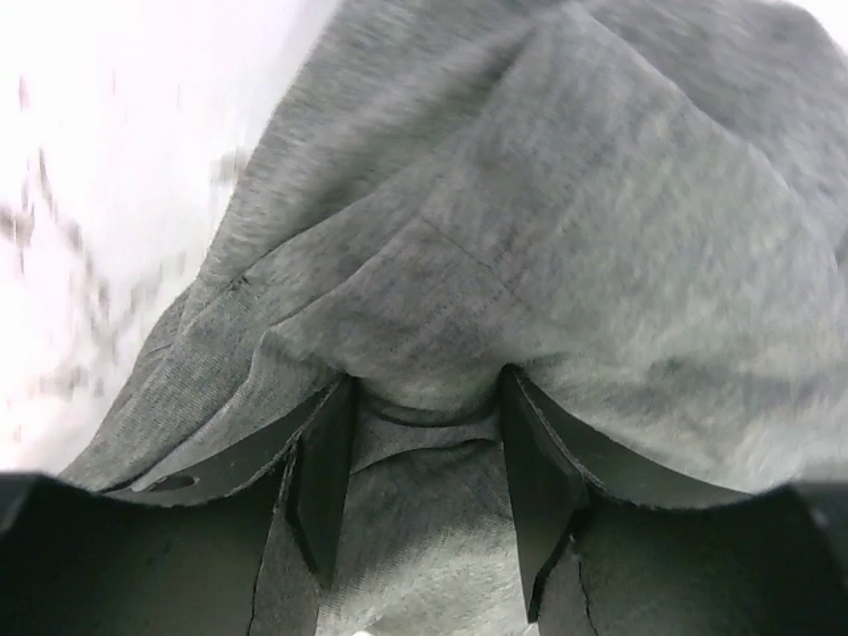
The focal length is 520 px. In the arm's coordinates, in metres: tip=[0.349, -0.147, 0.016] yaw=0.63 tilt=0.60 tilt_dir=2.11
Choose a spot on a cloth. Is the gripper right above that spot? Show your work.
Cloth: at (590, 192)
Where the gripper would land: (425, 385)
Offset right in the picture: about 0.039 m
Offset up in the picture: about 0.054 m
Picture right, in the arm's axes = (cos(yaw), sin(yaw)) = (cos(0.63), sin(0.63)) = (0.808, 0.589)
Picture up, in the arm's axes = (-sin(yaw), cos(yaw)) = (-0.589, 0.808)
Move = offset right * picture right + offset up * picture up = 0.039 * (0.808, 0.589) + 0.054 * (-0.589, 0.808) = (0.000, 0.067) m
New position = tip + move = (0.349, -0.147) + (0.000, 0.067) = (0.349, -0.080) m
Distance to move = sqrt(0.000^2 + 0.067^2) = 0.067 m
Lined up (within 0.02 m)? 0.067 >= 0.02, so no
